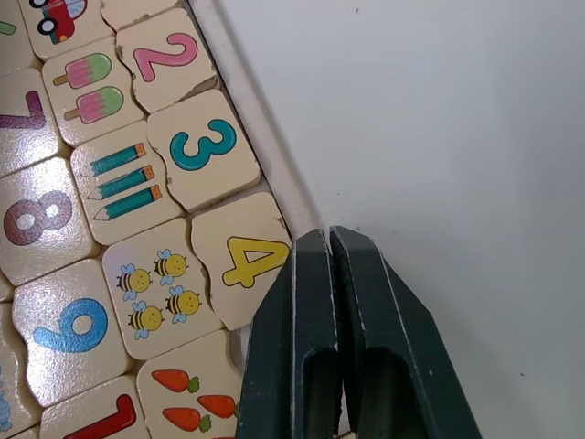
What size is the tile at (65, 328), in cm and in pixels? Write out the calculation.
True size ≈ 3.5 cm
Endpoints: (48, 275), (85, 390)
Size in pixels = √((85 - 48)² + (390 - 275)²) = 121 px
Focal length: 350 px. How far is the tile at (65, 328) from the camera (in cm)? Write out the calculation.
Distance = focal length × true size / size in pixels = 350 × 3.5 / 121 = 10.1 cm
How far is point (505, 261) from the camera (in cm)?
10.5
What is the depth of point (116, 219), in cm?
10.8
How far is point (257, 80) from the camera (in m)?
0.120
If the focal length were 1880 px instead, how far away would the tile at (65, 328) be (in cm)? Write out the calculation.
Distance = focal length × true size / size in pixels = 1880 × 3.5 / 121 = 54.4 cm
